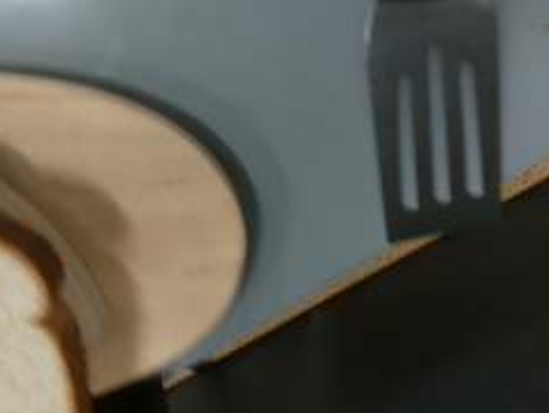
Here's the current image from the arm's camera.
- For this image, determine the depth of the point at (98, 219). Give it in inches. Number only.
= 9.0
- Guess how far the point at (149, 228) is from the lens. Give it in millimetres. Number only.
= 230
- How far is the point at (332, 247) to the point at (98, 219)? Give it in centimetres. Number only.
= 8.4
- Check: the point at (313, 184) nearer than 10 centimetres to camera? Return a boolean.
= False
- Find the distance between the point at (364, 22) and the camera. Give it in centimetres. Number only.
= 22.5
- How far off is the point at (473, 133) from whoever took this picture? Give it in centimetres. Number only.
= 24.3
